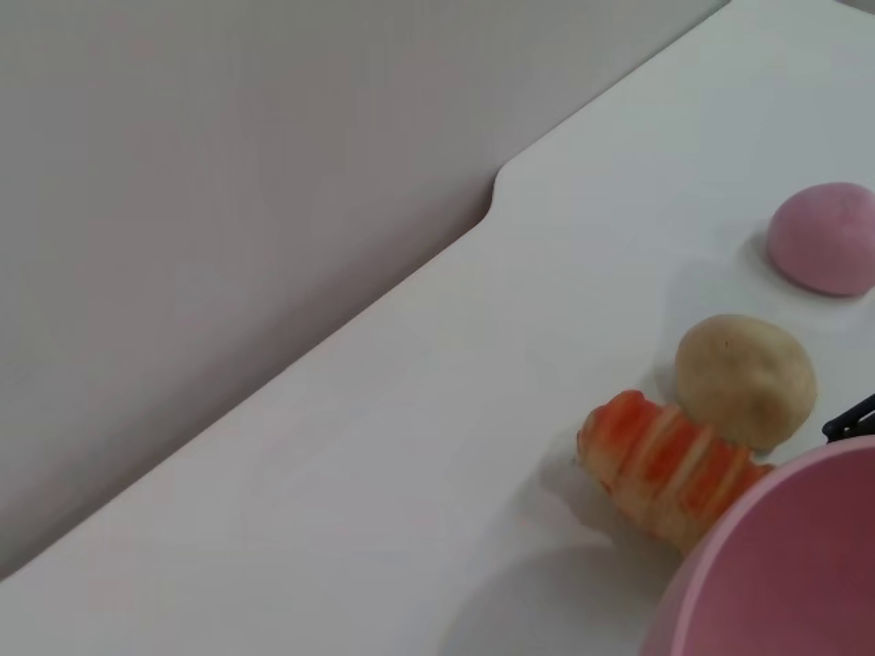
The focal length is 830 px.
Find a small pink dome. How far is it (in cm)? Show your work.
Location: (823, 235)
Edge pixels: (814, 186), (814, 293)
Size in pixels = 293 - 186 = 107 px
Physical size: about 5.9 cm
Depth = focal length * physical size / size in pixels = 830 * 5.9 / 107 = 45.8 cm
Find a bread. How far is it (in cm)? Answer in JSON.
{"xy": [669, 458], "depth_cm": 32.5}
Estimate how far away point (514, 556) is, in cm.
35.2
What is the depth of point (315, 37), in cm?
34.9
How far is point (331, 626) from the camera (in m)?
0.328
